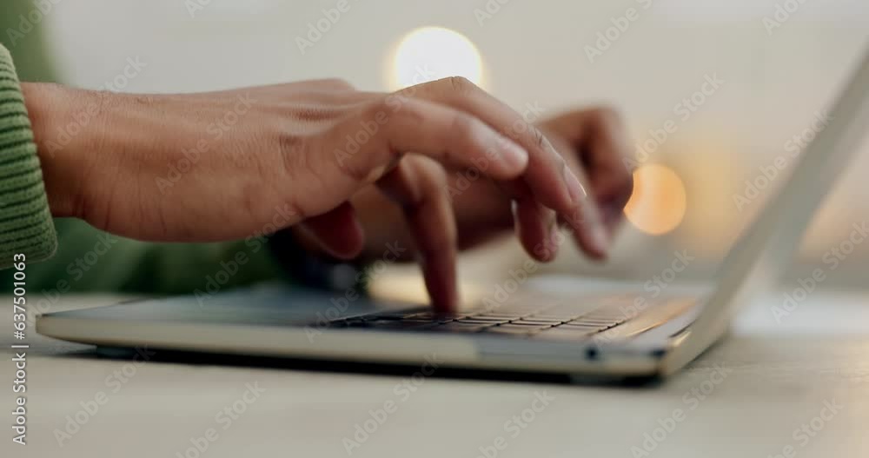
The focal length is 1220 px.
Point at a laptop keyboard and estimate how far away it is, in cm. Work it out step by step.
Position in the image: (507, 319)
Edges: (329, 324), (634, 314)
Span in the image = sqrt((634 - 329)^2 + (324 - 314)^2) = 305 px
Actual span: about 10.5 cm
Depth = focal length * actual span / span in the image = 1220 * 10.5 / 305 = 42.0 cm
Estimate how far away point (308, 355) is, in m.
0.381
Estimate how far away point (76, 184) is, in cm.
43.8
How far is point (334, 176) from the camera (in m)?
0.446
